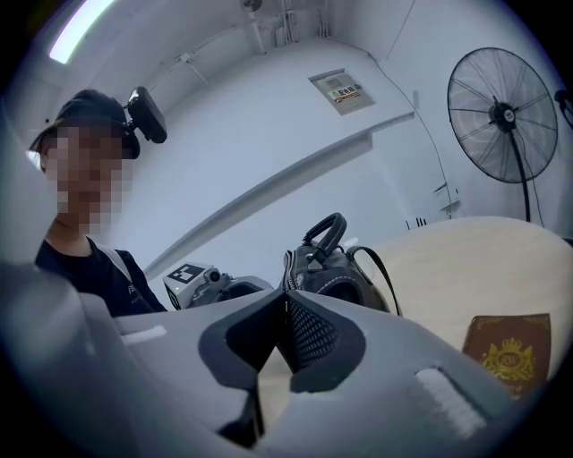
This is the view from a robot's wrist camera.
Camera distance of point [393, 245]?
57.5 centimetres
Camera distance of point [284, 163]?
99.1 centimetres
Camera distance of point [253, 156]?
101.0 centimetres
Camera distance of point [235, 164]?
102.8 centimetres
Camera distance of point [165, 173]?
110.9 centimetres
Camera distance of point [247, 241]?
117.7 centimetres
